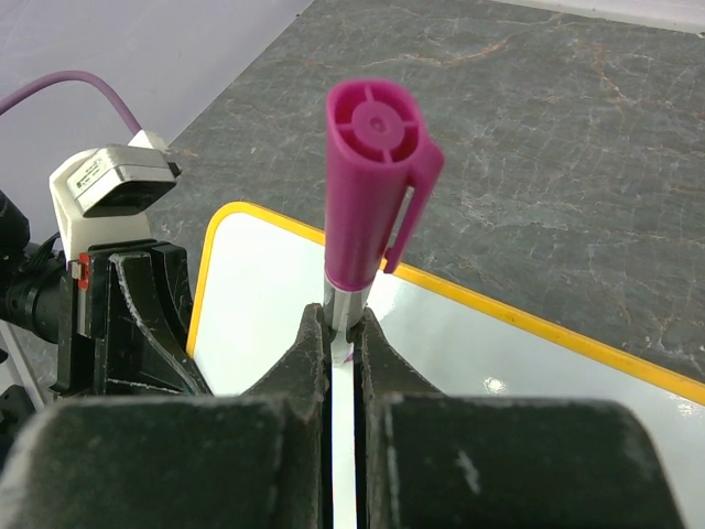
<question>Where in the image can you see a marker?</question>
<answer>(373, 187)</answer>
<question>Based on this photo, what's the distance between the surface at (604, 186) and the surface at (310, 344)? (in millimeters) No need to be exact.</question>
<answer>362 mm</answer>
